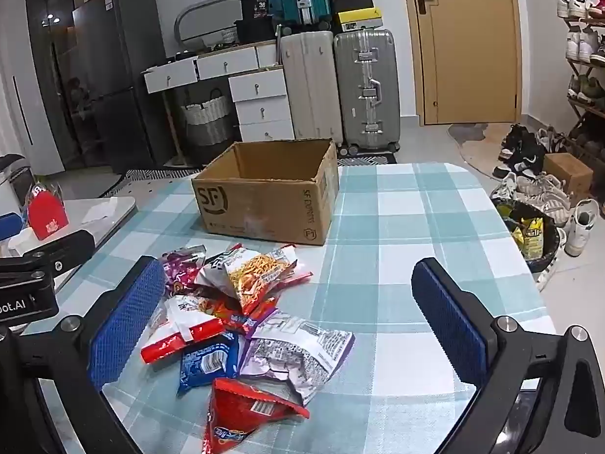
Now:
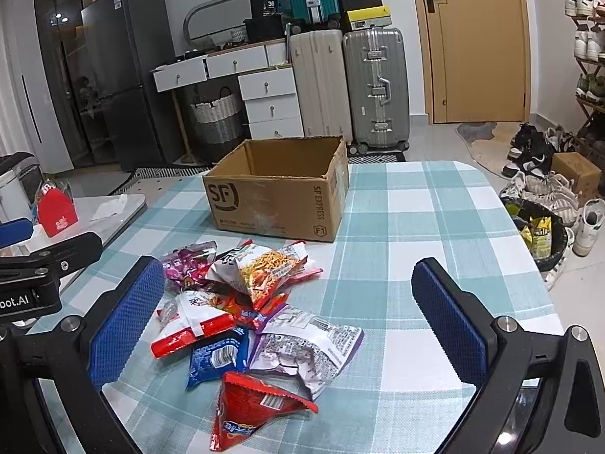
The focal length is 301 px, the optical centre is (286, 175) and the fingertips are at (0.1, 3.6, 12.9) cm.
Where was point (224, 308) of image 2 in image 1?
[213, 313]
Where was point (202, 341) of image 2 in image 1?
[191, 346]
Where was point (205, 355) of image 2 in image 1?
[195, 361]
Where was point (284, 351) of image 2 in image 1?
[274, 356]
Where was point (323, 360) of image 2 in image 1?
[313, 365]
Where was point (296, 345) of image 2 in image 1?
[286, 350]
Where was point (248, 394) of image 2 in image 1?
[238, 401]
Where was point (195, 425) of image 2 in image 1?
[187, 430]
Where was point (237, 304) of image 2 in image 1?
[227, 308]
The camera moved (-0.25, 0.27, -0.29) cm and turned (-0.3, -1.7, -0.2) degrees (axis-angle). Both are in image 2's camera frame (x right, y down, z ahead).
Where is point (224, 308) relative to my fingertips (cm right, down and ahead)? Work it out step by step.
In image 1: (213, 313)
Lens distortion: too large to triangulate
Estimated depth ≈ 32.7 cm
Right of the camera ≈ -7.4 cm
Down from the camera ≈ 15.8 cm
Offset = (right, down, depth) - fingertips = (-7.4, 15.8, 32.7) - (0.1, 3.6, 12.9) = (-7.5, 12.2, 19.8) cm
Between the fingers? no
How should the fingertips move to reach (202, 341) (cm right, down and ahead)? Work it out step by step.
In image 1: (191, 346)
Lens distortion: too large to triangulate
Estimated depth ≈ 29.5 cm
Right of the camera ≈ -9.6 cm
Down from the camera ≈ 19.0 cm
Offset = (right, down, depth) - fingertips = (-9.6, 19.0, 29.5) - (0.1, 3.6, 12.9) = (-9.7, 15.4, 16.6) cm
Between the fingers? no
